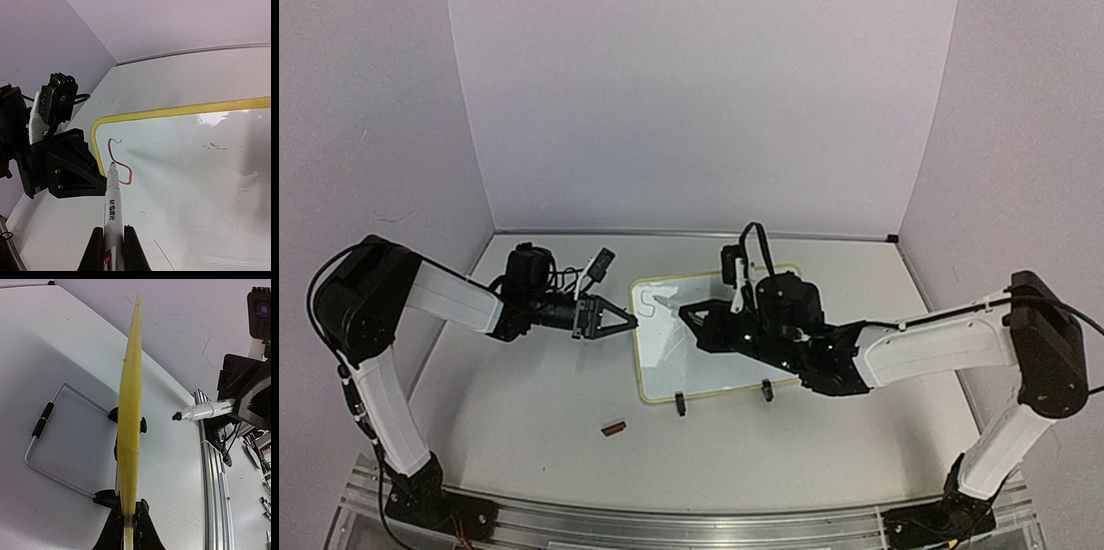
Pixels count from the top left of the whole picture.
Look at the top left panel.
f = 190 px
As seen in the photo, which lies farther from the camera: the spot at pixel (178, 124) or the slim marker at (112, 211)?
the spot at pixel (178, 124)
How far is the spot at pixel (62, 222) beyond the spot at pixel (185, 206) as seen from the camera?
23.5 centimetres
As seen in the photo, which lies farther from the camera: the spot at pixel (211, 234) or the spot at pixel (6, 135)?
the spot at pixel (6, 135)
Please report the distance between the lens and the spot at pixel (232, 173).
11.6 centimetres
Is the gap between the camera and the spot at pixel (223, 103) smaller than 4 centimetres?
no
